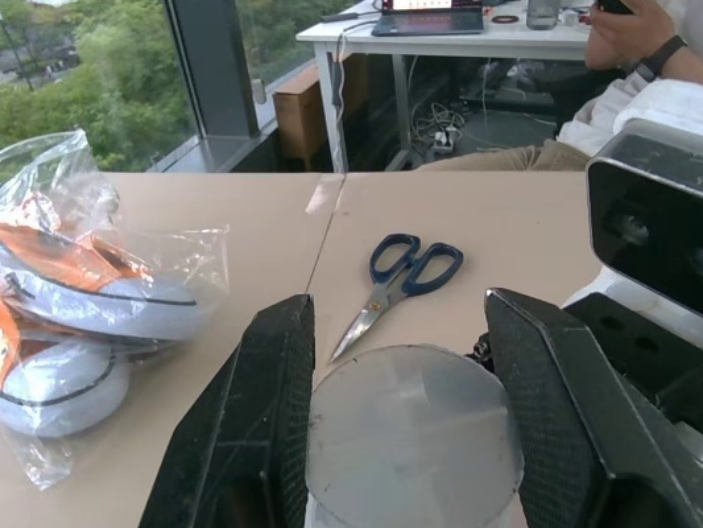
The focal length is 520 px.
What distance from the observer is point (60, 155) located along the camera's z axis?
0.441 m

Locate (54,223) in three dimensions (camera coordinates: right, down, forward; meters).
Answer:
(-0.212, -0.029, 0.370)

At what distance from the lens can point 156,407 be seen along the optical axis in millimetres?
370

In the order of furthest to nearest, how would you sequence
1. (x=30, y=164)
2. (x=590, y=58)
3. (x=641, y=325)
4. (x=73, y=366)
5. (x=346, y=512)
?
(x=590, y=58)
(x=30, y=164)
(x=73, y=366)
(x=641, y=325)
(x=346, y=512)

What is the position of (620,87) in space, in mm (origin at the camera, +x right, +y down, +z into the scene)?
(495, -324, 956)

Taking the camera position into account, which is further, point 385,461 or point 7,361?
point 7,361

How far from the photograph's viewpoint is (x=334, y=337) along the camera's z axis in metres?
0.417

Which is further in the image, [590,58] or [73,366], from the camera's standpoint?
[590,58]

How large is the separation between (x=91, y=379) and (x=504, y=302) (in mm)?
319

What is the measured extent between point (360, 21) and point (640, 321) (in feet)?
5.098

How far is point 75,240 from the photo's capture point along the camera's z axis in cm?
35.6

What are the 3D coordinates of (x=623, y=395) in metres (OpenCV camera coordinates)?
(0.035, 0.017, 0.065)

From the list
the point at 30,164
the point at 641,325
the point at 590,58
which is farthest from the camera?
the point at 590,58

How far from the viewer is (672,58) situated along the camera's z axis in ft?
2.812

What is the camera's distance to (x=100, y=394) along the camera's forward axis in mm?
342

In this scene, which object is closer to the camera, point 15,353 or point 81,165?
point 15,353

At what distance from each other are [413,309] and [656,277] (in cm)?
31.4

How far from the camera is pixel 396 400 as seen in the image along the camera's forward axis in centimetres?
9.9

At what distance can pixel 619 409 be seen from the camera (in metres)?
0.063

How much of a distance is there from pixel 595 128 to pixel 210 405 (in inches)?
40.49

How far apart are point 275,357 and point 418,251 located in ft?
1.407

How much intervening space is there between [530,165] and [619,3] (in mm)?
302

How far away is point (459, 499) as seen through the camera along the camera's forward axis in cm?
8.7
